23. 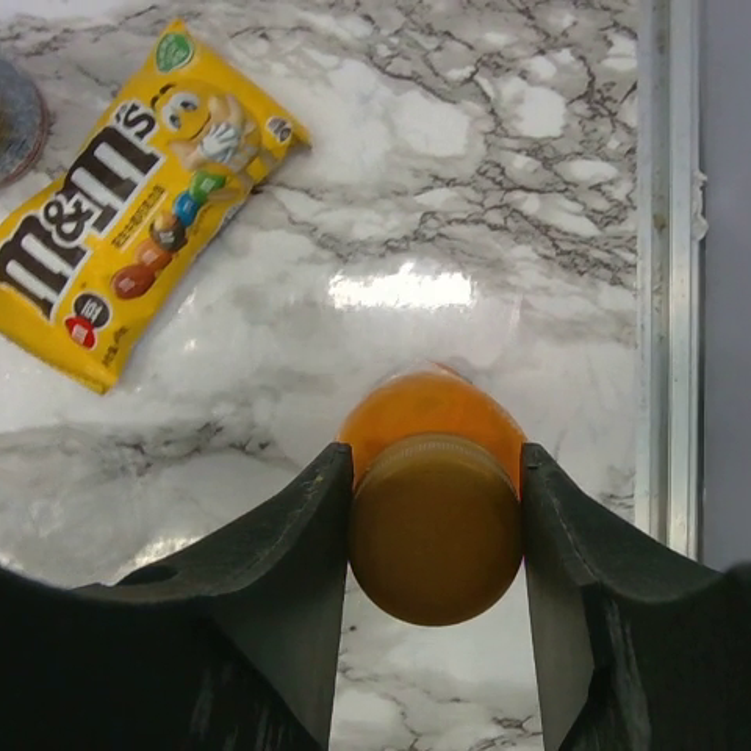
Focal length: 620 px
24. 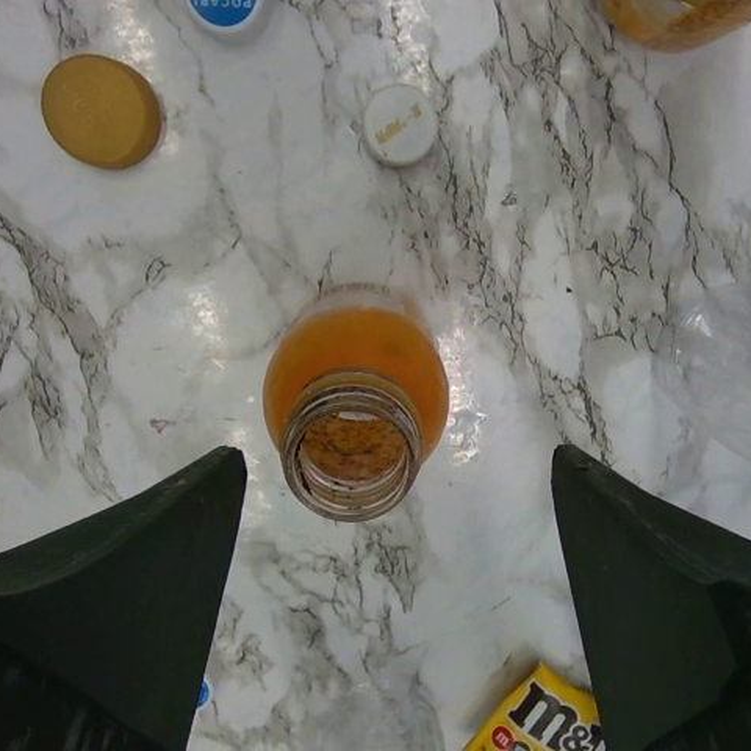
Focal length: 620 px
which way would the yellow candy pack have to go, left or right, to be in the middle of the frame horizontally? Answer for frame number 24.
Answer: left
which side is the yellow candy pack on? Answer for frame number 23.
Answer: left
